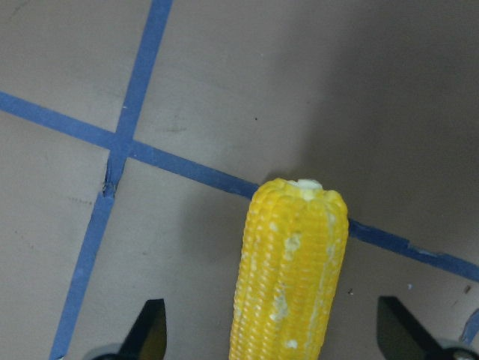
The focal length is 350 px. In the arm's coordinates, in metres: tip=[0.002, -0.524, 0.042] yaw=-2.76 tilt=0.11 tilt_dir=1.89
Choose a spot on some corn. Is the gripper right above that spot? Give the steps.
Corn: pixel (292, 270)
Spot straight below the gripper: (267, 301)
Gap right in the image ≈ 0.010 m
Gap up in the image ≈ 0.017 m
Image right, in the arm's axes = (cos(yaw), sin(yaw)) = (cos(-2.76), sin(-2.76)) = (-0.928, -0.372)
Image up, in the arm's axes = (-sin(yaw), cos(yaw)) = (0.372, -0.928)
Move = gap right · image right + gap up · image up = 0.010 · (-0.928, -0.372) + 0.017 · (0.372, -0.928) = (-0.003, -0.019) m
New position = tip + move = (0.002, -0.524) + (-0.003, -0.019) = (-0.001, -0.543) m
Length of the move = √((-0.003)² + (-0.019)²) = 0.019 m
Lined up (within 0.02 m)? 0.019 < 0.02, so yes
